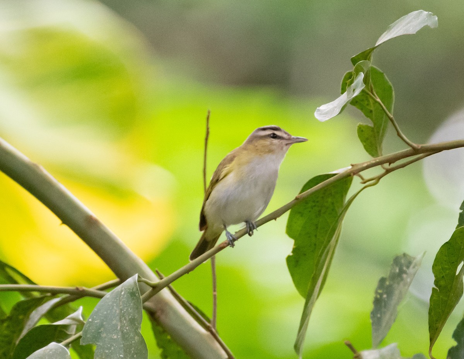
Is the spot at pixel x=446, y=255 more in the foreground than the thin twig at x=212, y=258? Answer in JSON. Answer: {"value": true}
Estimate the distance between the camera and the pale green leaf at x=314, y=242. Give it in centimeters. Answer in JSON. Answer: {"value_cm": 50.4}
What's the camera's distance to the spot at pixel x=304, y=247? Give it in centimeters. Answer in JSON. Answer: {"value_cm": 50.6}
